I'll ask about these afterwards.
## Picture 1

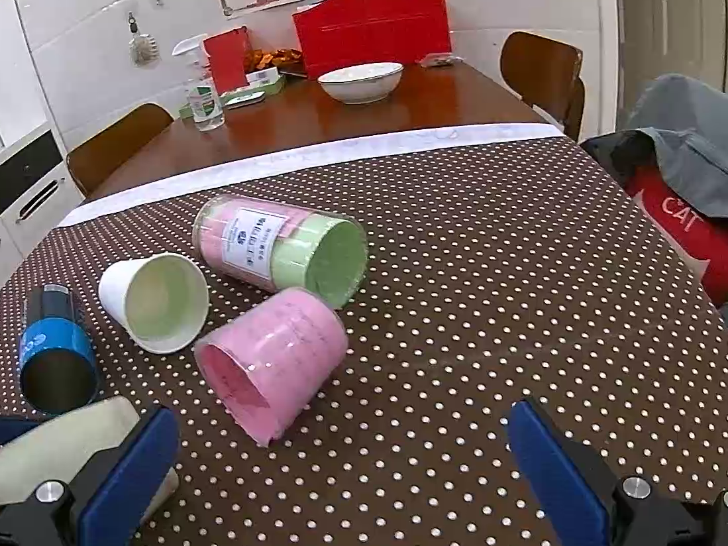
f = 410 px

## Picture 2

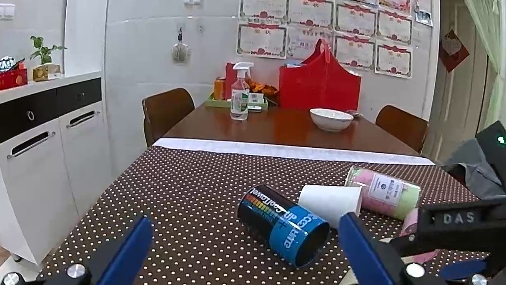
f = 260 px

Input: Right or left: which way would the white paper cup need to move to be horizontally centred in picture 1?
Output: right
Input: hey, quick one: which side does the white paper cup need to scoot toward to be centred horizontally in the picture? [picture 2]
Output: left
